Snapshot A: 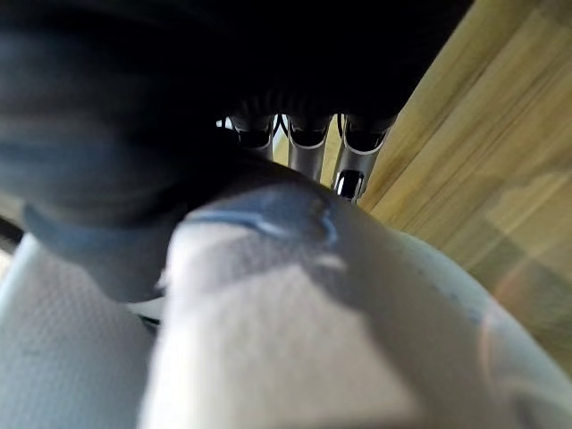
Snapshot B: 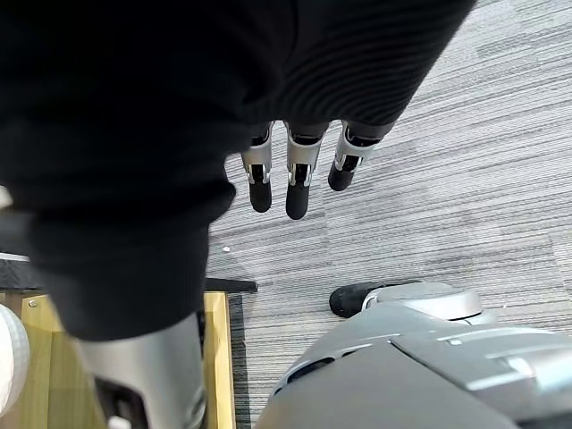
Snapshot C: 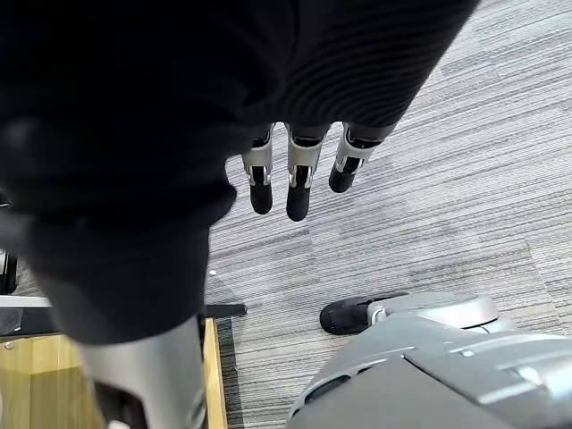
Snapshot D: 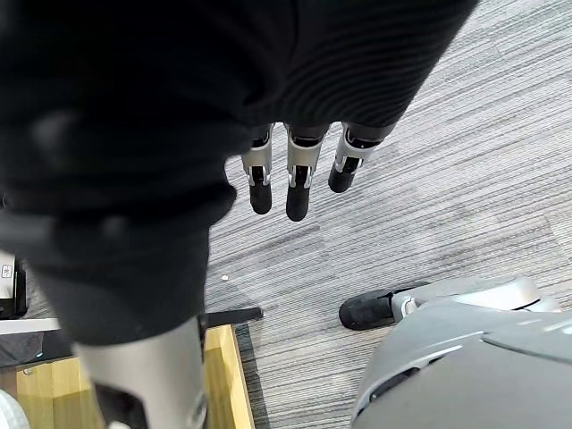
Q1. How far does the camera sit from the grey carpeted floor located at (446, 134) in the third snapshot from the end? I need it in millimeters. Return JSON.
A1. {"estimate_mm": 528}

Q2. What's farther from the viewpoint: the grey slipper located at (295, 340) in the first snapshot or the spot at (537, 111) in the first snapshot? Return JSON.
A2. {"estimate": "spot at (537, 111) in the first snapshot"}

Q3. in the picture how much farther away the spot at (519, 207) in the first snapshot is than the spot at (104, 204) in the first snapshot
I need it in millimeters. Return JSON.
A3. {"estimate_mm": 69}

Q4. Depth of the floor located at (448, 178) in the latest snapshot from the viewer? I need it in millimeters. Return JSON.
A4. {"estimate_mm": 509}

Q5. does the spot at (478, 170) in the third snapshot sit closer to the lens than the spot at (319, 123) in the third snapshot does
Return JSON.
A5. {"estimate": false}

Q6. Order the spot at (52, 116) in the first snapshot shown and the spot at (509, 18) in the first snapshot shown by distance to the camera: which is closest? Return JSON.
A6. {"estimate": "spot at (52, 116) in the first snapshot shown"}

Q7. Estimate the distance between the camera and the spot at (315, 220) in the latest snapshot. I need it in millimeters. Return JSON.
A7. {"estimate_mm": 577}

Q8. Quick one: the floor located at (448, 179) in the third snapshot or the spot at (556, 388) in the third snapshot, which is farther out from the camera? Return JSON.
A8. {"estimate": "floor located at (448, 179) in the third snapshot"}

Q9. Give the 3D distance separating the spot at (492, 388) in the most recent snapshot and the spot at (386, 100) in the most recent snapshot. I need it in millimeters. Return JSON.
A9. {"estimate_mm": 94}

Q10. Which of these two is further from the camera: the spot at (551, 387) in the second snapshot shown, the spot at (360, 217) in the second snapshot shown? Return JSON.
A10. {"estimate": "spot at (360, 217) in the second snapshot shown"}

